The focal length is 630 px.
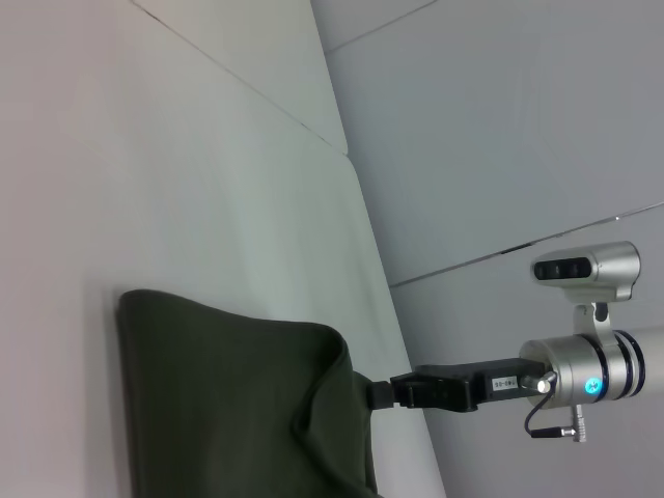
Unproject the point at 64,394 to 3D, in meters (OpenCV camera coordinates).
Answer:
(-0.125, 0.068, 0.305)

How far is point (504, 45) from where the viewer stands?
0.906 m

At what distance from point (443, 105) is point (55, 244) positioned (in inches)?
28.03

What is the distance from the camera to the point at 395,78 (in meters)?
0.965

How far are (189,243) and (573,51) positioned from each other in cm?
66.1

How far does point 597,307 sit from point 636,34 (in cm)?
45.0

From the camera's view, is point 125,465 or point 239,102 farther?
point 239,102

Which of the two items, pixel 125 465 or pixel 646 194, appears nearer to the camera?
pixel 125 465

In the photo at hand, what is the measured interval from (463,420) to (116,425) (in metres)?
0.658

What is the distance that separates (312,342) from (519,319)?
0.439 metres

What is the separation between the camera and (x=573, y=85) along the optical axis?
2.847 feet

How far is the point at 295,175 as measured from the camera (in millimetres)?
701

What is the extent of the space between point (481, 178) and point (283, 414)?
0.559 metres

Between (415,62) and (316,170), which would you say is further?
(415,62)

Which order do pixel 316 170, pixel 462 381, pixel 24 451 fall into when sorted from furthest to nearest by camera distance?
pixel 316 170 > pixel 462 381 > pixel 24 451

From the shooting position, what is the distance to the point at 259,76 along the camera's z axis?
0.697 metres

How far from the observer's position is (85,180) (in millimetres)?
371

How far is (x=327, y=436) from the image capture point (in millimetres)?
501

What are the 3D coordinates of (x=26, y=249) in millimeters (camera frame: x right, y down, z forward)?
(-146, -2, 313)

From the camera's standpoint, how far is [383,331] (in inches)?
32.46

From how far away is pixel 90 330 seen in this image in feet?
1.100

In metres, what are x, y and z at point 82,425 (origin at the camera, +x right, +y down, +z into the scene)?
(-0.117, 0.083, 0.309)

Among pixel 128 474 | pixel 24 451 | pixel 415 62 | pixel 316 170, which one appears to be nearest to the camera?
pixel 24 451
